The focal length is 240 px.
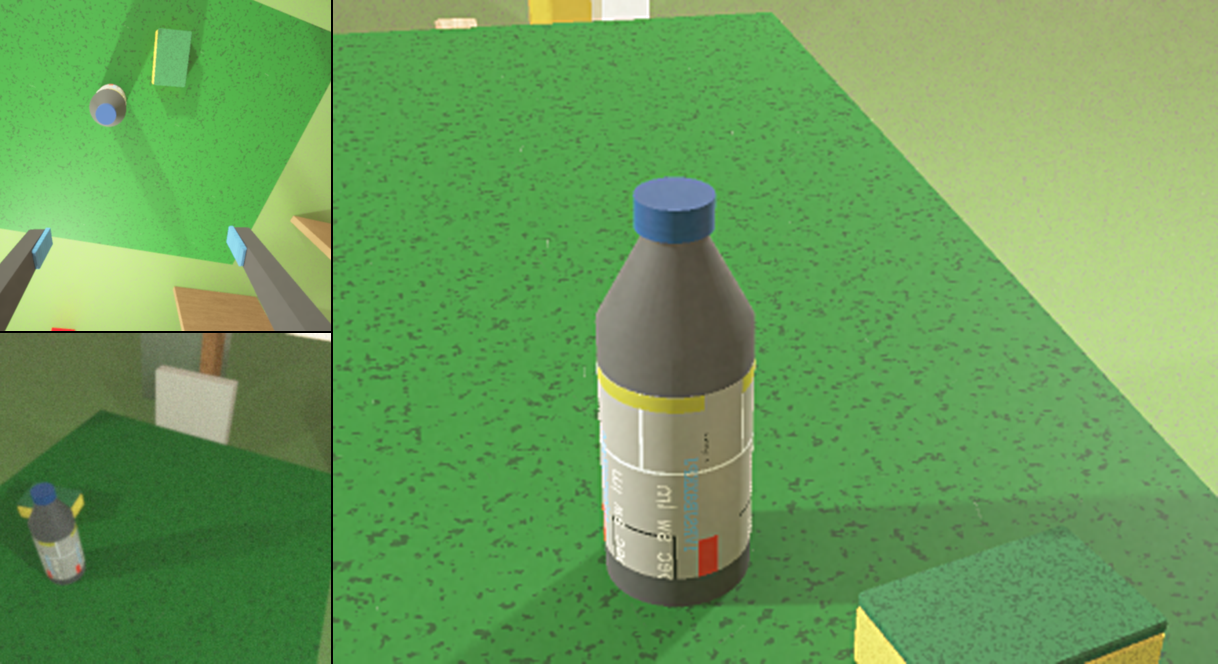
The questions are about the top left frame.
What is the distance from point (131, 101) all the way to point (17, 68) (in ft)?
0.761

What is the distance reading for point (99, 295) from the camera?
1.938 metres

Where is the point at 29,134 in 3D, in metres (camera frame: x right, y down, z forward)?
(-0.299, -0.069, 0.502)

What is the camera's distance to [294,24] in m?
0.507

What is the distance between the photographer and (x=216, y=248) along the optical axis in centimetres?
71.6

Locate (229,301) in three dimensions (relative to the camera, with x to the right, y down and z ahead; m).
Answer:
(0.541, 1.154, 2.074)

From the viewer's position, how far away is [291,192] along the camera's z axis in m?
1.816

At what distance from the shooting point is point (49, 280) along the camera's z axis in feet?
5.882

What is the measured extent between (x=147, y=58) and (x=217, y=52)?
14.8cm

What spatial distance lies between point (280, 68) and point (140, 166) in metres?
0.378

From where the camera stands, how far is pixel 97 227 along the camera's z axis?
62.4 cm

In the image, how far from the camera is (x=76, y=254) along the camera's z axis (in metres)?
1.737

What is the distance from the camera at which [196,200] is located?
2.098ft

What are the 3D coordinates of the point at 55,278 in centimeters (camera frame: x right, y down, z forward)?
(-85.8, 88.4, 179.9)

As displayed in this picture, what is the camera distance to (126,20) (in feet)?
1.480

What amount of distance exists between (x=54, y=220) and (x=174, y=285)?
5.590 ft

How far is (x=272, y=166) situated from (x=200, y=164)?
189mm
